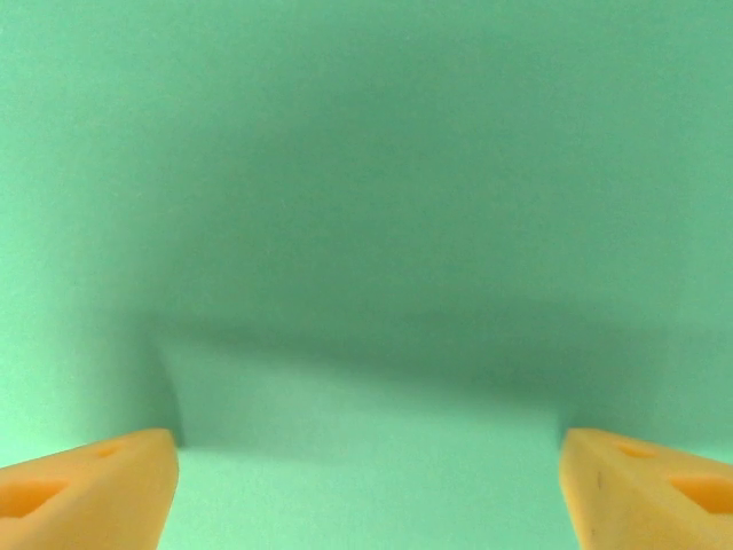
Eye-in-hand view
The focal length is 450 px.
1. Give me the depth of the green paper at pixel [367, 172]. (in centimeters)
7.9 centimetres
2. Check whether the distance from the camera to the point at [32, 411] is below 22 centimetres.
Yes
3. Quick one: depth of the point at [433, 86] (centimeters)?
7.4 centimetres
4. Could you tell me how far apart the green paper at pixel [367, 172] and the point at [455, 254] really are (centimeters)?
2.2 centimetres
